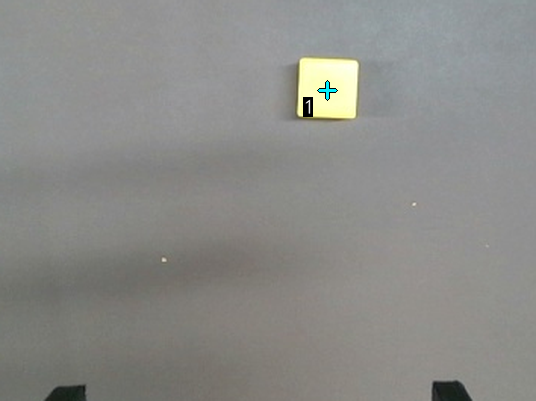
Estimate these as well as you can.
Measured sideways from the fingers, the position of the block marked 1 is 3.9 cm right.
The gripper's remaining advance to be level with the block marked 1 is 35.0 cm.
